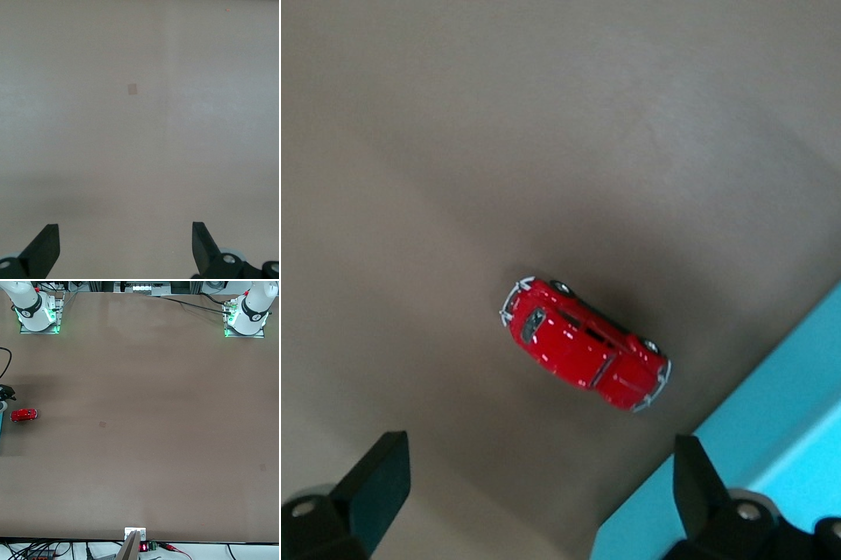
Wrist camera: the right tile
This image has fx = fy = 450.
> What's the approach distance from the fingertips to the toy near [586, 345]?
9.7cm
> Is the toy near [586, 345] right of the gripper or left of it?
Right
